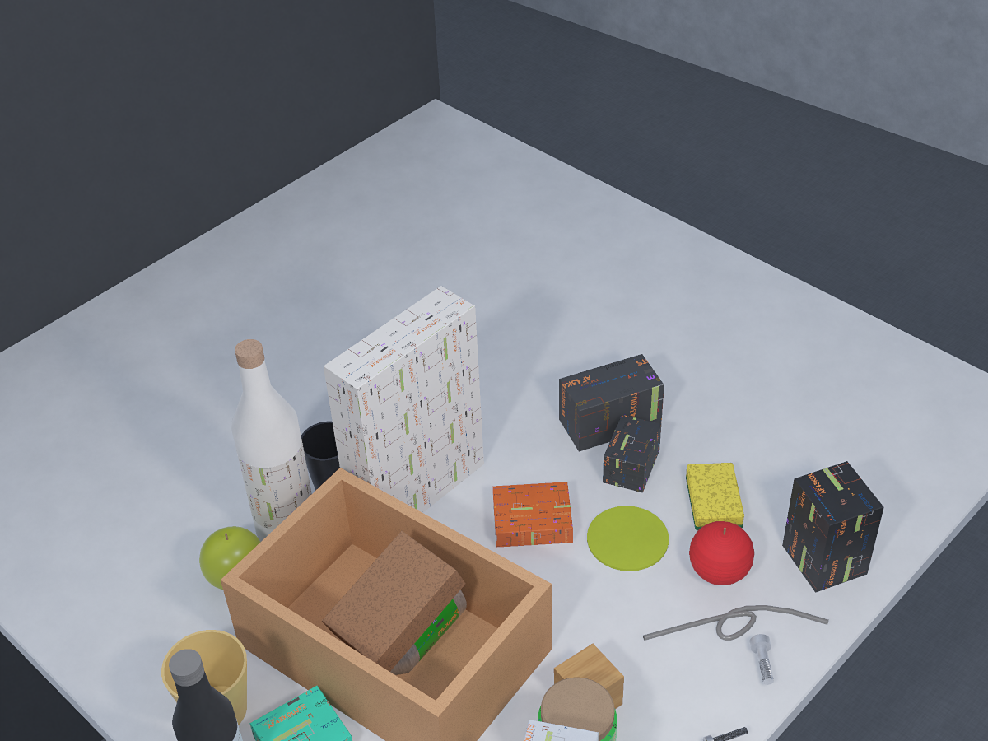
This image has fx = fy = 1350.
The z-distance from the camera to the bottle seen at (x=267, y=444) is 1.53 metres.
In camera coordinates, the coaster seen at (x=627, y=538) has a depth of 1.65 metres.
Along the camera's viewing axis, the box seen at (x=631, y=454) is 1.68 metres out.
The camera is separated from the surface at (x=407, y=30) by 2.26 metres.
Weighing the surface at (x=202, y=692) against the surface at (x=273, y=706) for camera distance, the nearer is the surface at (x=202, y=692).
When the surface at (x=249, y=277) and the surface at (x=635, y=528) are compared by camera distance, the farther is the surface at (x=249, y=277).
